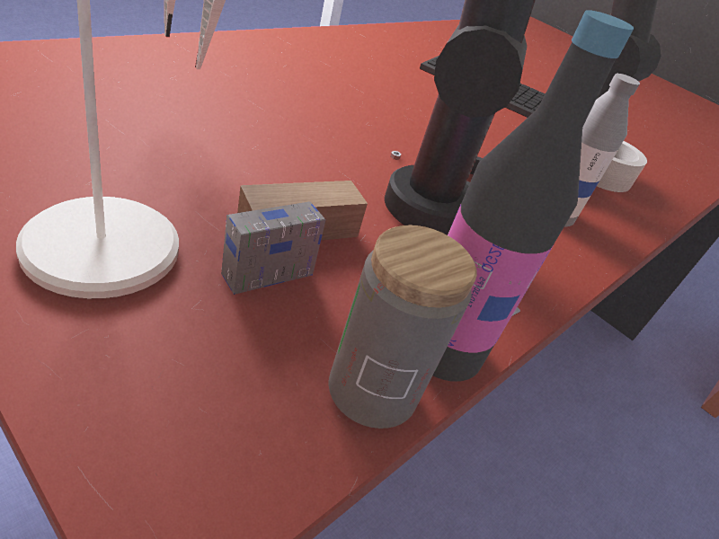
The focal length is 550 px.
**Question:** What is the depth value of the box at x=270, y=245?
[1] 78 mm
[2] 144 mm
[3] 487 mm
[4] 265 mm
**Answer:** 3

**Question:** how far away is the jar at x=400, y=323 from the camera in this shot
[1] 569 mm
[2] 352 mm
**Answer:** 2

**Question:** What distance separates the bottle at x=527, y=194 from the camera?
[1] 2908 mm
[2] 1457 mm
[3] 730 mm
[4] 366 mm
**Answer:** 4

**Question:** What is the direct line distance between the jar at x=400, y=323 and the box at x=270, y=245?
[1] 181 mm
[2] 46 mm
[3] 91 mm
[4] 358 mm
**Answer:** 1

**Question:** Report the depth value at the point at x=329, y=201.
[1] 573 mm
[2] 327 mm
**Answer:** 1

**Question:** Does the point at x=267, y=270 appear closer to the camera than the point at x=144, y=504 in this picture?
[1] No
[2] Yes
**Answer:** 1

**Question:** Not the pixel distance, the real one: how far is the bottle at x=527, y=194 from the point at x=487, y=33?
[1] 103 mm
[2] 485 mm
[3] 224 mm
[4] 48 mm
**Answer:** 3

**Question:** The point at x=101, y=447 or the point at x=487, y=33, which one's closer?
[1] the point at x=487, y=33
[2] the point at x=101, y=447
**Answer:** 2

